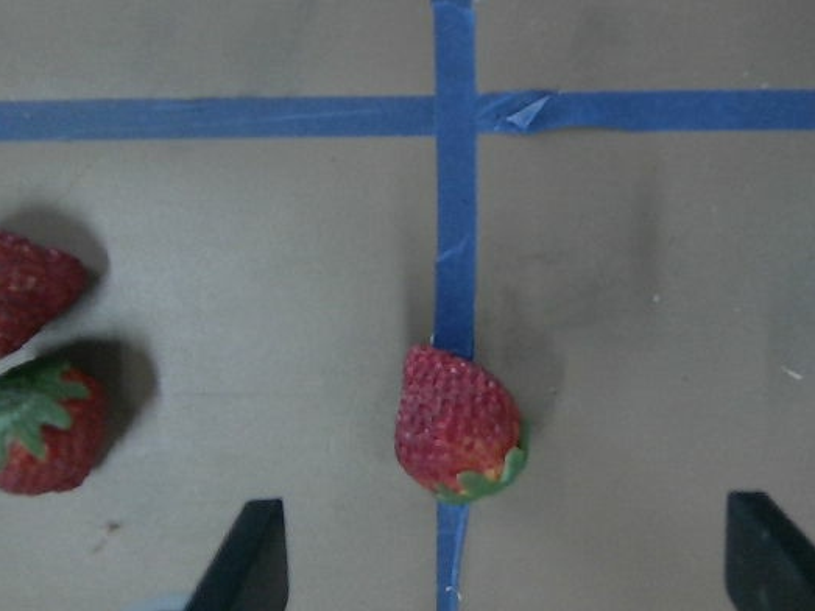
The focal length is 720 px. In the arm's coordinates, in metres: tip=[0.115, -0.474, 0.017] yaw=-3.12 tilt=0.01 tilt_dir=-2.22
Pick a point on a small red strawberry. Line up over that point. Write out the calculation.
Small red strawberry: pixel (30, 421)
Where the gripper would land: (498, 497)
Error right in the picture ≈ -0.108 m
Error up in the picture ≈ 0.020 m
Picture right, in the arm's axes = (cos(yaw), sin(yaw)) = (cos(-3.12), sin(-3.12)) = (-1.000, -0.022)
Picture up, in the arm's axes = (-sin(yaw), cos(yaw)) = (0.022, -1.000)
Move = error right × picture right + error up × picture up = -0.108 × (-1.000, -0.022) + 0.020 × (0.022, -1.000) = (0.108, -0.018) m
Goal = tip + move = (0.115, -0.474) + (0.108, -0.018) = (0.223, -0.492) m
Distance to move = √(0.108² + (-0.018)²) = 0.109 m
Lined up already (within 0.02 m)? 0.109 ≥ 0.02, so no
